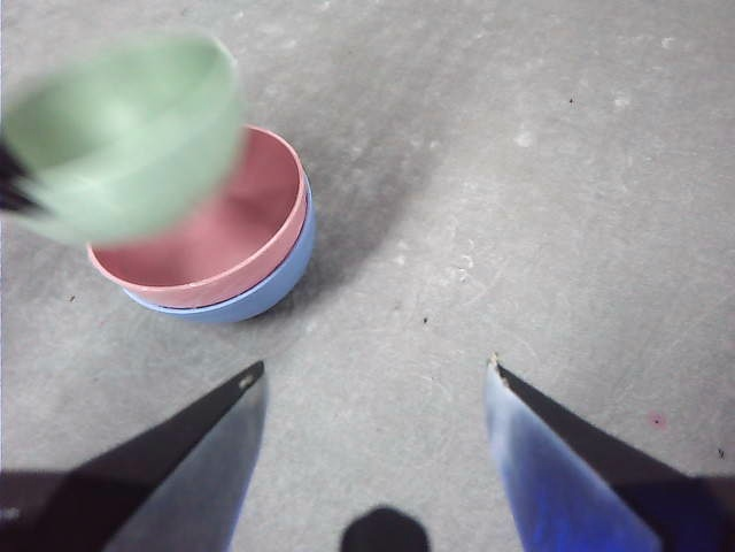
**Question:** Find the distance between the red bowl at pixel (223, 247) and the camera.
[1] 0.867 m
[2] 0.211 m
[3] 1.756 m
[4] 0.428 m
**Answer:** [4] 0.428 m

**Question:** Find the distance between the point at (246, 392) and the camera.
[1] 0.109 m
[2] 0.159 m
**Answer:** [1] 0.109 m

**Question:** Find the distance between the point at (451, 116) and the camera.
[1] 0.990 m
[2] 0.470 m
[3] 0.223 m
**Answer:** [2] 0.470 m

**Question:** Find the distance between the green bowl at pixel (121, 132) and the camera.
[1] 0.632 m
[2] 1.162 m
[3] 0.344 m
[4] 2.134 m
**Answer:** [3] 0.344 m

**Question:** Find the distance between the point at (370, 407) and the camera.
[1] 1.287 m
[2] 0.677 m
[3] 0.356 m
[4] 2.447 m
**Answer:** [3] 0.356 m

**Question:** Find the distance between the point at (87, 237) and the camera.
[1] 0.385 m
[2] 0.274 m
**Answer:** [2] 0.274 m

